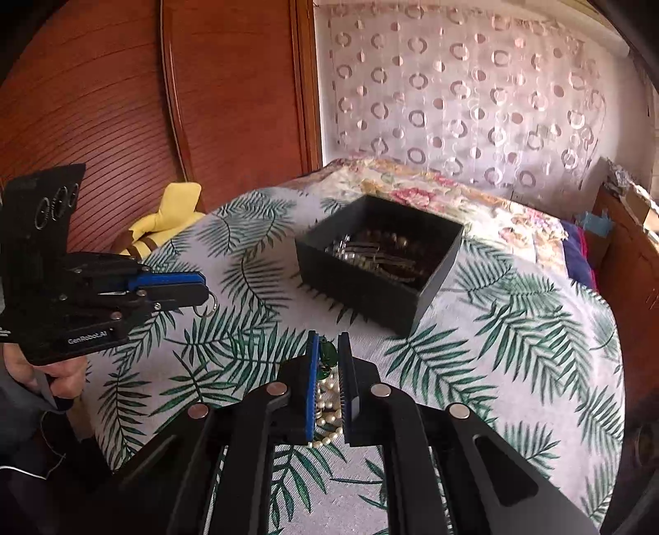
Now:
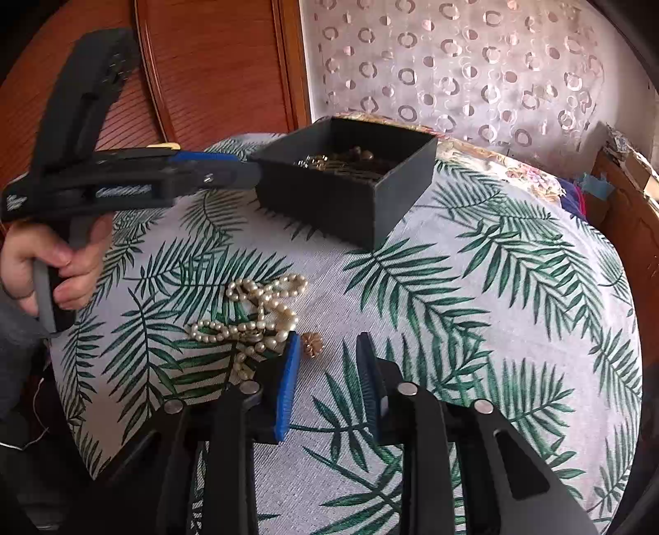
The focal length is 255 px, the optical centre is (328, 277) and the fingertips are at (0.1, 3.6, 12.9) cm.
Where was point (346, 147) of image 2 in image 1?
[379, 225]
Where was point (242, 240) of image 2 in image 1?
[289, 318]
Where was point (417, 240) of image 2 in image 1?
[443, 325]
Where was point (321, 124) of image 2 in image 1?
[358, 204]
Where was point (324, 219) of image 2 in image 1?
[366, 307]
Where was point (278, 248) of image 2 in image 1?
[325, 330]
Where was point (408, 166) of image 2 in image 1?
[441, 265]
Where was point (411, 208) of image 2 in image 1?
[437, 292]
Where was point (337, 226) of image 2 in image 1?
[379, 315]
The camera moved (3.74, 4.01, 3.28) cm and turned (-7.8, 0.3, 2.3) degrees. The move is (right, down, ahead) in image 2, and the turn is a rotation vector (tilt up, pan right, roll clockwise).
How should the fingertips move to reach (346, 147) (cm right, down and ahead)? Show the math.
Same point in image 1: (379, 225)
Lens distortion: too large to triangulate
Estimated depth ≈ 26.5 cm
Right of the camera ≈ 2.1 cm
Down from the camera ≈ -15.1 cm
Offset = (right, down, depth) − fingertips = (2.1, -15.1, 26.5) − (0.1, 3.6, 12.9) = (2.0, -18.7, 13.6) cm
Between the fingers? no
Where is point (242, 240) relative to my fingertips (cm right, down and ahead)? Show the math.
Same point in image 1: (289, 318)
Lens distortion: too large to triangulate
Estimated depth ≈ 21.0 cm
Right of the camera ≈ -7.4 cm
Down from the camera ≈ -3.2 cm
Offset = (right, down, depth) − fingertips = (-7.4, -3.2, 21.0) − (0.1, 3.6, 12.9) = (-7.5, -6.8, 8.1) cm
Between the fingers? no
